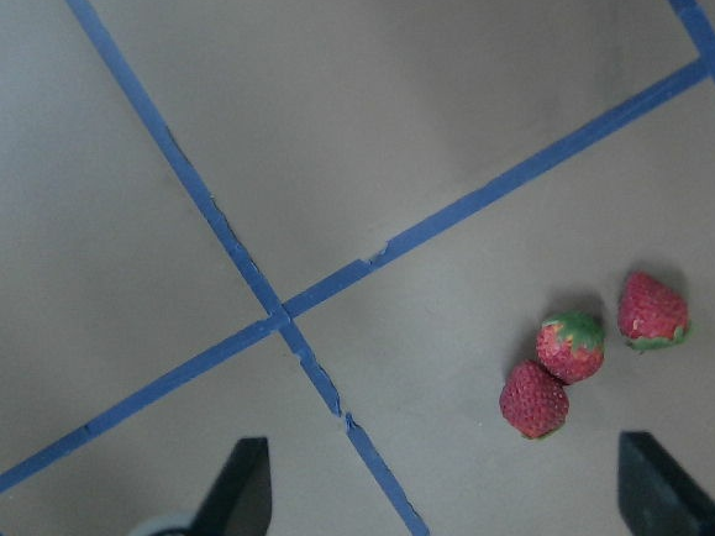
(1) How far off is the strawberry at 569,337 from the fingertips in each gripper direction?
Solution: 6.6 centimetres right, then 0.3 centimetres up, then 10.5 centimetres forward
